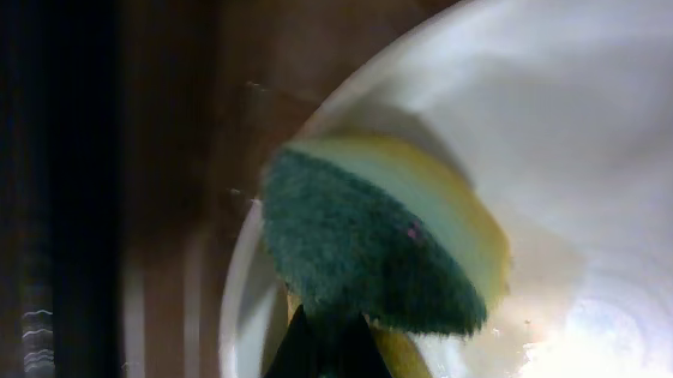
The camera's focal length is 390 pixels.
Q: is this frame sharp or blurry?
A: It's fairly blurry, with soft edges on most things.
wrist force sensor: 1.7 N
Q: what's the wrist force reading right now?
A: 1.7 N
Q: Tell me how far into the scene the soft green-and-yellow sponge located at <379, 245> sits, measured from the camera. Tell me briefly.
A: 77mm from the camera.
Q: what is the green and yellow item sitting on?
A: It's on a white, round-edged dish.
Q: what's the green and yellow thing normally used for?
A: It's a scouring sponge, normally used for scrubbing and washing dishes.
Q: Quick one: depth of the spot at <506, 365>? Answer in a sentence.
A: Its depth is about 117mm.
